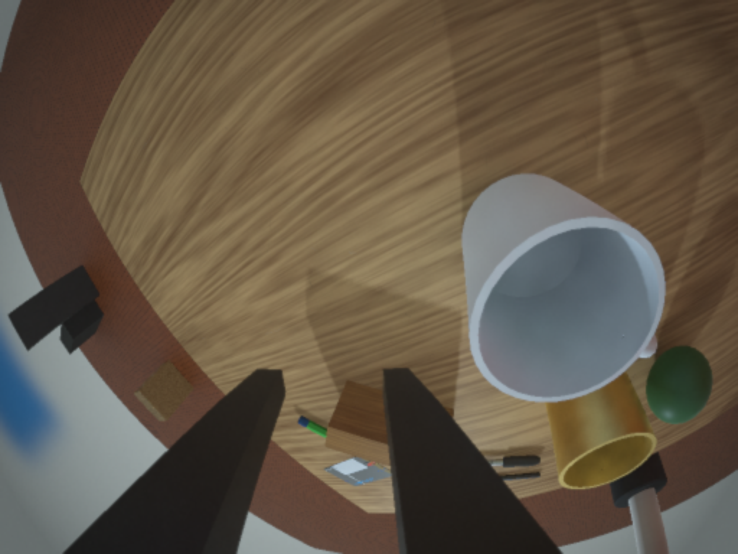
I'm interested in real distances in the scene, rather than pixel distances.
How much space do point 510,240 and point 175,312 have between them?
305 millimetres

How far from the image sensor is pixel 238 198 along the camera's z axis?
0.619 ft

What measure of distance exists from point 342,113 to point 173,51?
5.80 inches

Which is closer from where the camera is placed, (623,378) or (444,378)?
(623,378)

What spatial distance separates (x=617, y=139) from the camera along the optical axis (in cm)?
11.5

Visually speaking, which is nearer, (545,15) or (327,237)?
(545,15)

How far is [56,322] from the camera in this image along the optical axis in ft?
4.423

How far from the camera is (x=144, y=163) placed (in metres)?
0.194

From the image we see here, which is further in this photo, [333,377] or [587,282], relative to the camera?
[333,377]

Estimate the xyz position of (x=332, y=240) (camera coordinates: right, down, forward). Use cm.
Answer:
(-2.3, -2.3, 18.7)

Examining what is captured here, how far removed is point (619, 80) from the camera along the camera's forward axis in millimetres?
99

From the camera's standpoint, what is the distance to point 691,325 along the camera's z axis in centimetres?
14.2

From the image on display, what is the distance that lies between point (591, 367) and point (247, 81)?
9.31 inches

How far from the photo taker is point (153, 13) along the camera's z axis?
0.738m

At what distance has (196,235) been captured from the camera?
213 mm

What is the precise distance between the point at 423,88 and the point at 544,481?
404 mm

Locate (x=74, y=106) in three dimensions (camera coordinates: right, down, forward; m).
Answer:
(-1.846, -1.070, 1.036)
